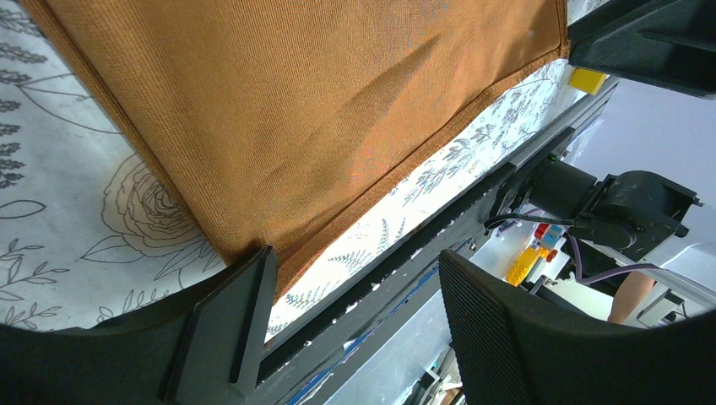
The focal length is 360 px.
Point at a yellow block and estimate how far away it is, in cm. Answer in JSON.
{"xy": [588, 79], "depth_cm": 36.5}
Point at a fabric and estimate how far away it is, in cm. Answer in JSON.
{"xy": [267, 97], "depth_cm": 11.1}
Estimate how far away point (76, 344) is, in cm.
4.7
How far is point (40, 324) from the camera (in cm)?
9.7
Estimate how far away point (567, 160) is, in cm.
65.2
